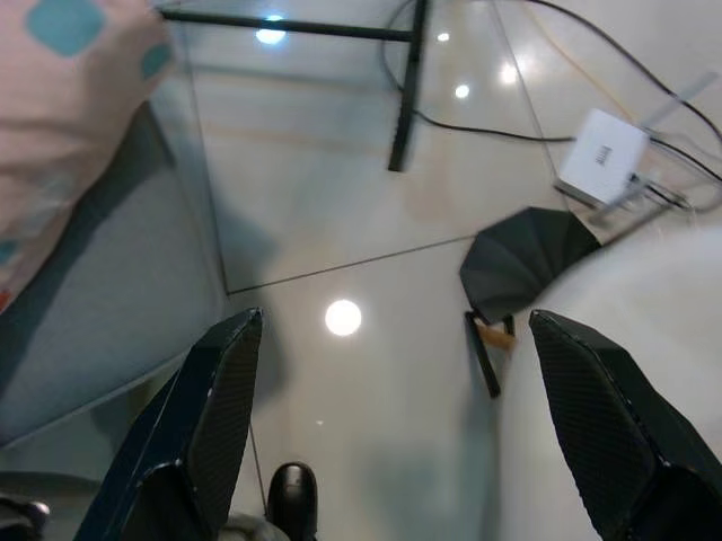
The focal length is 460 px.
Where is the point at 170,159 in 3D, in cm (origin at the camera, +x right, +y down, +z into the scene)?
(-15.1, -8.4, 36.2)

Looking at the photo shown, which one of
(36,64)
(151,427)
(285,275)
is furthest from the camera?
(285,275)

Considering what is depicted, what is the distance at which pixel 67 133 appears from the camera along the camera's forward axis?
0.286 meters

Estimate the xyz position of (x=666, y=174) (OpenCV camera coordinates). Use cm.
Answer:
(49.0, -14.6, 73.0)

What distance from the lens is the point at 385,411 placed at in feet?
2.102

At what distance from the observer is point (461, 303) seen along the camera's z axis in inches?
26.83

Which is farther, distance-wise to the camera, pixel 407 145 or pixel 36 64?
pixel 407 145

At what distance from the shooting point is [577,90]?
790 millimetres

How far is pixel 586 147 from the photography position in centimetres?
72.3

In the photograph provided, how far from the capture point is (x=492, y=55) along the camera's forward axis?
81.8cm

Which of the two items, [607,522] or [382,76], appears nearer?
[607,522]

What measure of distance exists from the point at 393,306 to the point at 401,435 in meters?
0.183

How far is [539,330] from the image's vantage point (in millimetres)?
112

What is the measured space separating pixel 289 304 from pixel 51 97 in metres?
0.452

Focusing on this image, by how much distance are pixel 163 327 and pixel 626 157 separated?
0.711m

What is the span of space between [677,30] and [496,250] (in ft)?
1.826

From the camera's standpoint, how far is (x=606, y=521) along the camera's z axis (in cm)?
8.0

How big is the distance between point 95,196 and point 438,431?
51.1 cm

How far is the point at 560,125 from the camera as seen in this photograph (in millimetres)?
773

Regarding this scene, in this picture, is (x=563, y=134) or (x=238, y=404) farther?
(x=563, y=134)

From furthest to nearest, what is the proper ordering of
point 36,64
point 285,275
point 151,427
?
point 285,275
point 36,64
point 151,427

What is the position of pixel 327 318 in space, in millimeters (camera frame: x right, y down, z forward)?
(-50, 80, 679)

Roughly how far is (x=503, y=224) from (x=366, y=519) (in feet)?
1.523
